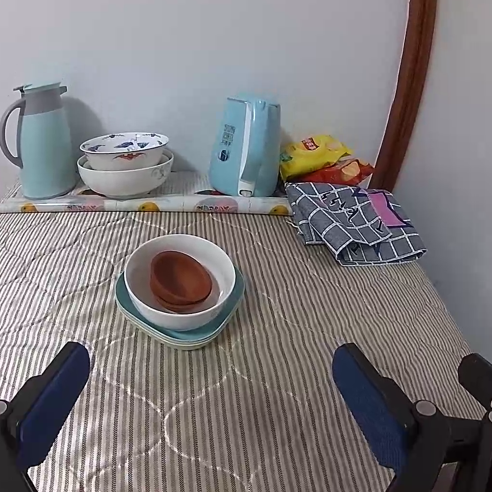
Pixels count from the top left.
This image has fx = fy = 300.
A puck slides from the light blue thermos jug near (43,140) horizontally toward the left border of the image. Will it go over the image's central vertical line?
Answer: no
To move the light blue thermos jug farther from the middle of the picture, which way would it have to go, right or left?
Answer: left
